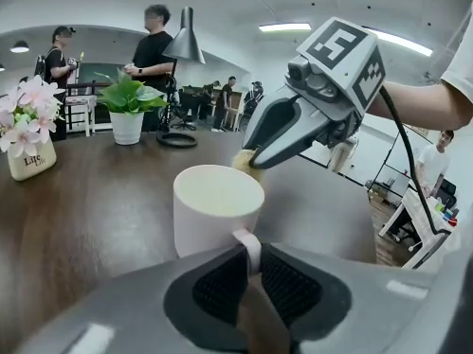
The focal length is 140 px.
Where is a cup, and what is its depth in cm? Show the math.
Location: (218, 210)
Opposite edges: (173, 211), (260, 211)
Size in the image = 260 - 173 = 87 px
Real size ≈ 7.5 cm
Depth = focal length * real size / size in the image = 140 * 7.5 / 87 = 12.1 cm
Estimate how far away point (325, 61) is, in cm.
10.8
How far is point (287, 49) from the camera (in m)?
3.250
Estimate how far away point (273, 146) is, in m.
0.158
